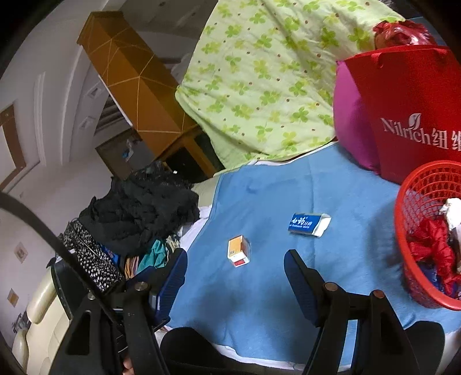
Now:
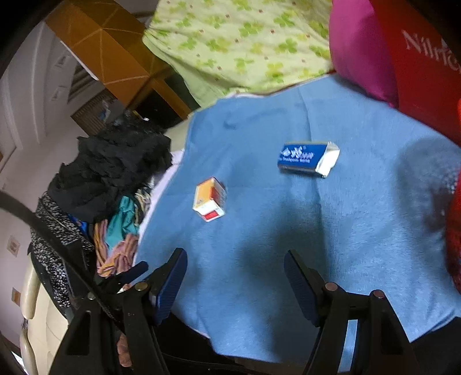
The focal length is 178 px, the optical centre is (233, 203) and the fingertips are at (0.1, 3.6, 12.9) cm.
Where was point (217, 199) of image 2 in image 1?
[245, 251]
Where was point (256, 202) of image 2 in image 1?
[272, 254]
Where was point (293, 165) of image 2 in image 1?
[298, 230]
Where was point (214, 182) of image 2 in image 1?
[242, 239]
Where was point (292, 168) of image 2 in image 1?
[297, 231]
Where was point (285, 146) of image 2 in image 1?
[294, 215]
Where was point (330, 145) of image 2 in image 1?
[323, 215]
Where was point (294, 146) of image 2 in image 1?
[300, 216]
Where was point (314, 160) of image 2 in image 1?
[312, 226]
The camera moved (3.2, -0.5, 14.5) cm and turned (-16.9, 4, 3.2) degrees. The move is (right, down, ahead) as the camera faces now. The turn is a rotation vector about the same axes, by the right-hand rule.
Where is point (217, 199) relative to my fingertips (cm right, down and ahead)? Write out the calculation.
Same point in image 1: (245, 251)
Lens distortion: small
With the camera's turn undone = (245, 251) rotated by (16.9, -4, -3.2) degrees = (233, 197)
Parallax in x = 233 - 217 = 16 px
Pixels from centre = 233 - 233 = 0 px
Depth = (focal length * move right - pixels from centre * move ahead) / parallax = (178 * 3.2 - 0 * 14.5) / 16 = (569.6 - 0) / 16 = 569.6 / 16 = 35.6 cm
Right of the camera = (x - centre x) * depth / focal length = (217 - 233) * 35.6 / 178 = -3.2 cm
Down from the camera = (y - centre y) * depth / focal length = (199 - 203) * 35.6 / 178 = -0.8 cm
Offset = (right, down, depth) - fingertips = (-3.2, -0.8, 35.6) - (0.1, 3.6, 12.9) = (-3.3, -4.4, 22.7) cm
Would closing now pinch that exact spot? no
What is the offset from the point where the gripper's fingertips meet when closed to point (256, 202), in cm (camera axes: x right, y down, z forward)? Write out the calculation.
Same point in image 1: (272, 254)
Lens distortion: small
With the camera's turn undone = (272, 254) rotated by (16.9, -4, -3.2) degrees = (259, 198)
Parallax in y = 198 - 202 = -4 px, too small to triangulate
Estimated depth ~ 31.9 cm
Right of the camera = (x - centre x) * depth / focal length = (256 - 233) * 31.9 / 178 = 4.1 cm
Down from the camera = (y - centre y) * depth / focal length = (202 - 203) * 31.9 / 178 = -0.2 cm
Offset = (right, down, depth) - fingertips = (4.1, -0.2, 31.9) - (0.1, 3.6, 12.9) = (4.0, -3.8, 19.0) cm
Would closing now pinch that exact spot? no
